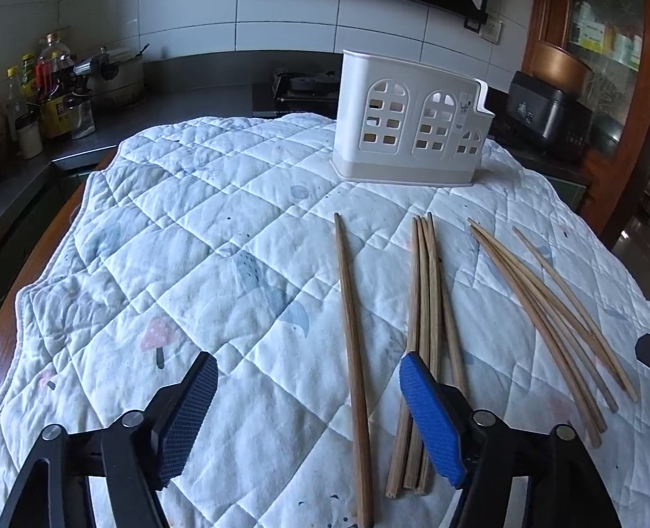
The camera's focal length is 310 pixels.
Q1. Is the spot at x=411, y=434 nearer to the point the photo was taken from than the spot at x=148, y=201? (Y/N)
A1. Y

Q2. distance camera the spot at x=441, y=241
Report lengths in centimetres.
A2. 27.1 cm

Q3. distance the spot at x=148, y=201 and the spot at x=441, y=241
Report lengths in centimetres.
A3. 29.3 cm

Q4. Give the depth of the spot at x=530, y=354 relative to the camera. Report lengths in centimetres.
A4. 18.6 cm

